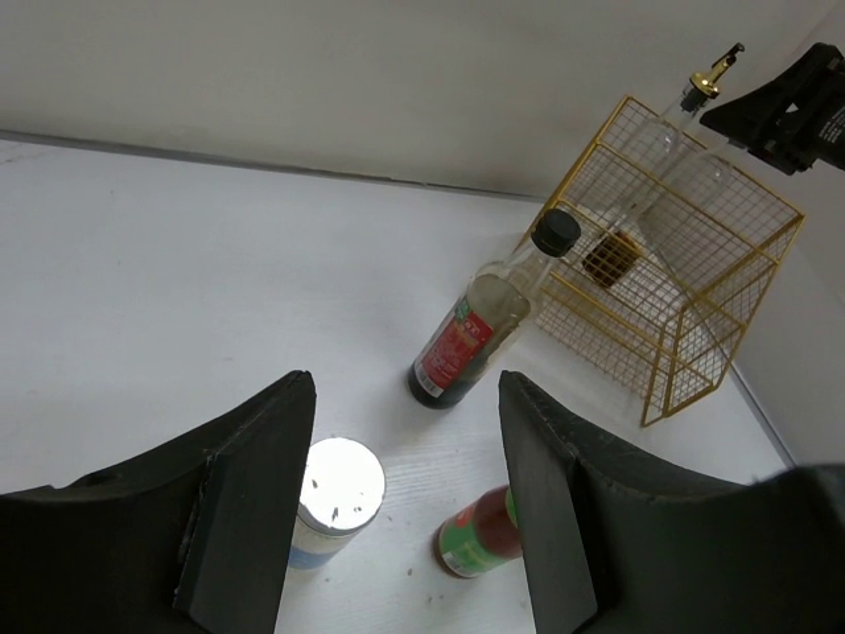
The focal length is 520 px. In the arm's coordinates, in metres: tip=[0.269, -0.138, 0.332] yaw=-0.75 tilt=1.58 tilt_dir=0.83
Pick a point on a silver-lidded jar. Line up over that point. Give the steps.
Silver-lidded jar: at (345, 485)
Going straight down, the gripper lands at: (264, 602)
Offset right in the image ≈ 0.021 m
Offset up in the image ≈ 0.037 m
Image right, in the arm's axes = (cos(yaw), sin(yaw)) = (cos(-0.75), sin(-0.75)) = (0.732, -0.682)
Image up, in the arm's axes = (-sin(yaw), cos(yaw)) = (0.682, 0.732)
Move = offset right · image right + offset up · image up = 0.021 · (0.732, -0.682) + 0.037 · (0.682, 0.732) = (0.041, 0.013) m
Target = tip + move = (0.269, -0.138) + (0.041, 0.013) = (0.310, -0.125) m
Length of the move = √(0.041² + 0.013²) = 0.043 m
Already lined up (within 0.02 m)? 0.043 ≥ 0.02, so no
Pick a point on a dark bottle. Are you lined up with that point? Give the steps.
Dark bottle: at (503, 297)
Going straight down, the gripper lands at: (264, 602)
Offset right in the image ≈ 0.128 m
Offset up in the image ≈ 0.197 m
Image right, in the arm's axes = (cos(yaw), sin(yaw)) = (cos(-0.75), sin(-0.75)) = (0.732, -0.682)
Image up, in the arm's axes = (-sin(yaw), cos(yaw)) = (0.682, 0.732)
Move = offset right · image right + offset up · image up = 0.128 · (0.732, -0.682) + 0.197 · (0.682, 0.732) = (0.228, 0.057) m
Target = tip + move = (0.269, -0.138) + (0.228, 0.057) = (0.497, -0.081) m
Length of the move = √(0.228² + 0.057²) = 0.235 m
Lined up (within 0.02 m)? 0.235 ≥ 0.02, so no
